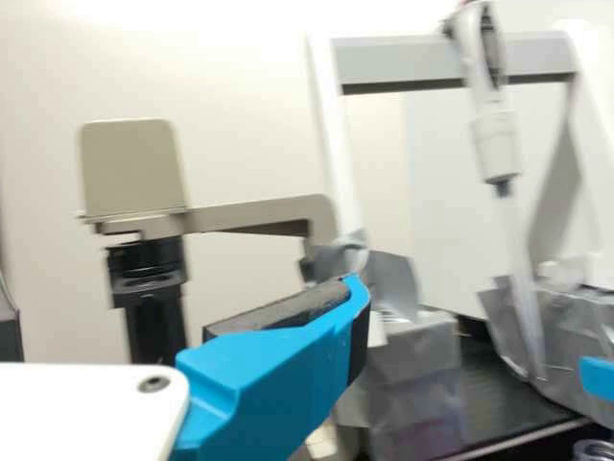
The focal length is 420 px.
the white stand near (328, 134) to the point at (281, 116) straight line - 53.9 centimeters
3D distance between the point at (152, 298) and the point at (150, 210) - 6.8 centimeters
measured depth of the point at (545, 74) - 42.3 centimeters
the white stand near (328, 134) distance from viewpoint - 36.3 centimeters
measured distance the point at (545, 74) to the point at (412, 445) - 37.3 centimeters
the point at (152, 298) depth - 27.1 centimeters
